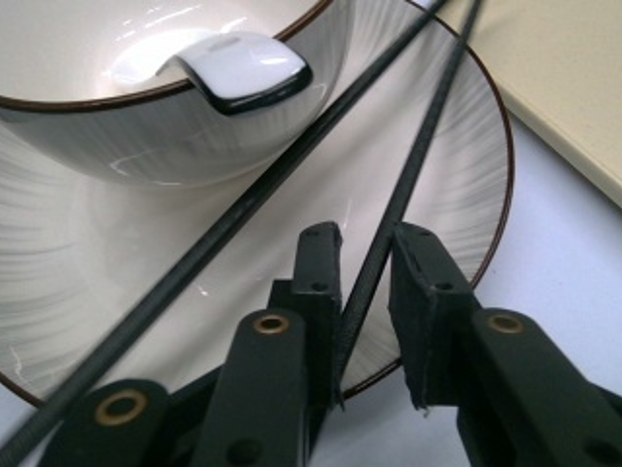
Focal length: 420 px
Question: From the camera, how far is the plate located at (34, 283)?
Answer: Looks like 13.7 centimetres.

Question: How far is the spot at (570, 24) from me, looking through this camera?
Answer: Maybe 18.6 centimetres.

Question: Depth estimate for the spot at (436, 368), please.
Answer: About 7.1 centimetres from the camera.

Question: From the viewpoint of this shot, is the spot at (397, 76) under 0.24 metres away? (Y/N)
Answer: Y

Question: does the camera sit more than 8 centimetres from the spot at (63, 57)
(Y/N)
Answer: Y

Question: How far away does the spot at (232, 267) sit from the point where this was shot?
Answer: Somewhere near 14.2 centimetres.

